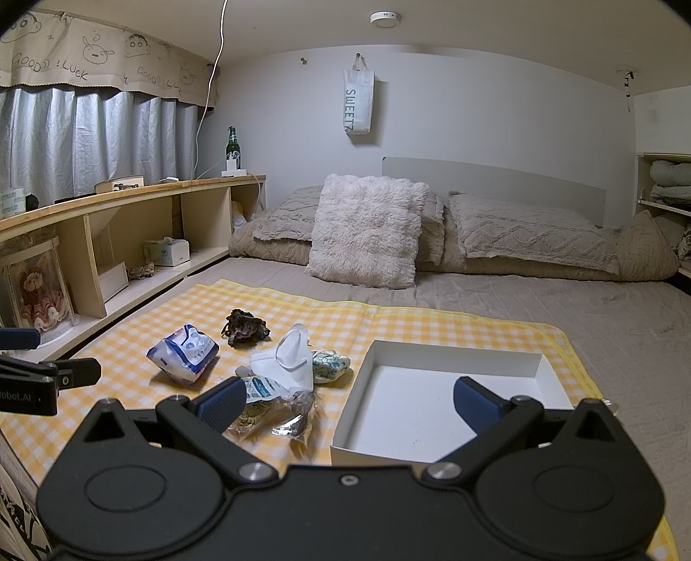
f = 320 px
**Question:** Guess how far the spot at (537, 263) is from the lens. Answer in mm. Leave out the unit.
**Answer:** 1020

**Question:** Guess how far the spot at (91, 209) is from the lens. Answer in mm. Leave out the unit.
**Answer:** 513

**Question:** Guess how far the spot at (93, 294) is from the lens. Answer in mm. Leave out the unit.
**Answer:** 562

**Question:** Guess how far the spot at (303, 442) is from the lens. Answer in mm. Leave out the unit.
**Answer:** 386

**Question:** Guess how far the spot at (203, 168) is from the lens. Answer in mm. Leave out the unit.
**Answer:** 1429

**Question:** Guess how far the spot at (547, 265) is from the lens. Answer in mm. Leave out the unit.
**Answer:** 1015

